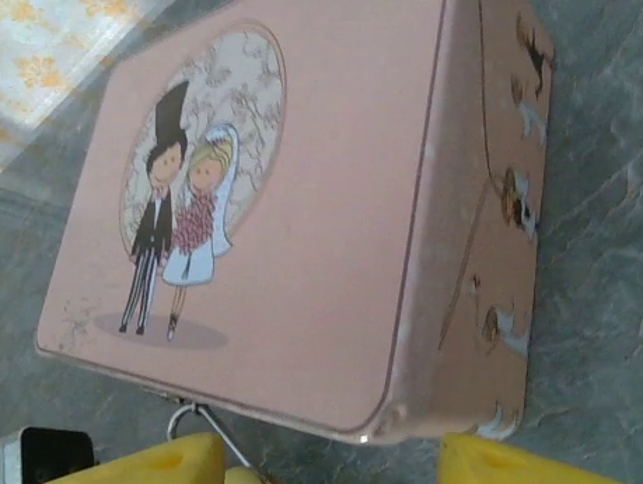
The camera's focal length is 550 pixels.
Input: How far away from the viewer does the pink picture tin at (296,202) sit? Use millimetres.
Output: 188 millimeters
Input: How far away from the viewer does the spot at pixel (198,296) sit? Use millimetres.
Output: 211 millimeters
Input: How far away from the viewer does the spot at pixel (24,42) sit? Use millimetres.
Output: 594 millimeters
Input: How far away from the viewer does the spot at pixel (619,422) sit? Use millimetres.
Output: 178 millimeters
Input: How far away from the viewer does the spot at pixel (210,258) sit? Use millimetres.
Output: 213 millimeters
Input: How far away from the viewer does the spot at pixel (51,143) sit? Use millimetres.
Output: 645 millimeters
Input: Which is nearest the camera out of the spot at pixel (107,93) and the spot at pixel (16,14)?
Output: The spot at pixel (107,93)
